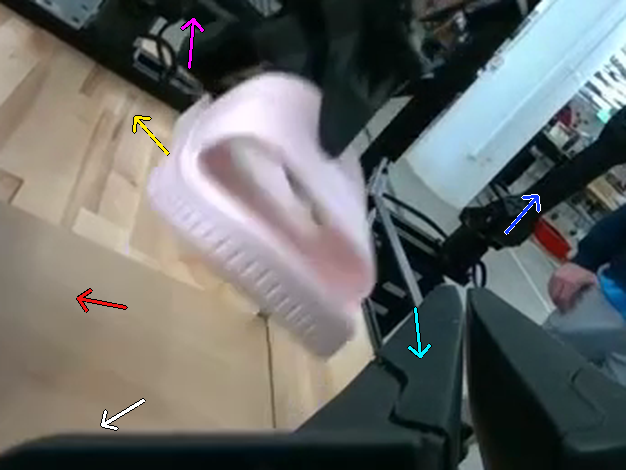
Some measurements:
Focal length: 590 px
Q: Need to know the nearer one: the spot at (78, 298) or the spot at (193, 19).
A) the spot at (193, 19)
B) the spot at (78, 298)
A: B
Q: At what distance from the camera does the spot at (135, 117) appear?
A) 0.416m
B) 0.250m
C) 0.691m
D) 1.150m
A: C
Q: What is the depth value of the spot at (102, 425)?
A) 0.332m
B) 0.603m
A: A
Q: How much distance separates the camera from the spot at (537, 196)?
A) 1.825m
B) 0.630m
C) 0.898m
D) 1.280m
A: C
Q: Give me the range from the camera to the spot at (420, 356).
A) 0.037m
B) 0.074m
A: B
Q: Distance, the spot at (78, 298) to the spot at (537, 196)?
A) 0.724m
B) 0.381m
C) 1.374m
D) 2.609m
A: A
